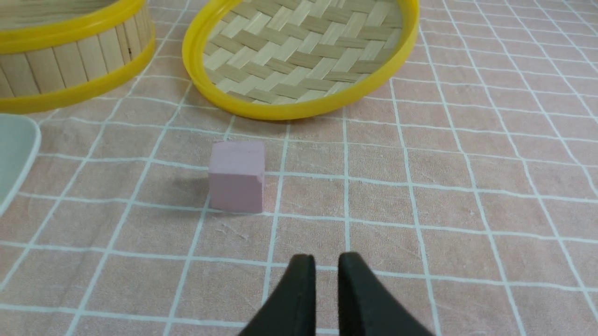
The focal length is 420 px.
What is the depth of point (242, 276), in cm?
24.8
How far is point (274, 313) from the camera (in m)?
0.083
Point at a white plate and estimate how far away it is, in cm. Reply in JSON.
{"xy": [19, 129], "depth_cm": 29.8}
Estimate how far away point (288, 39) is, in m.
0.433
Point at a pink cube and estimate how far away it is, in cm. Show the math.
Position in the image: (237, 160)
Edges: (236, 141), (236, 212)
Size in the image = 212 - 141 = 71 px
True size ≈ 4.7 cm
Depth = focal length * true size / size in the image = 420 * 4.7 / 71 = 27.8 cm
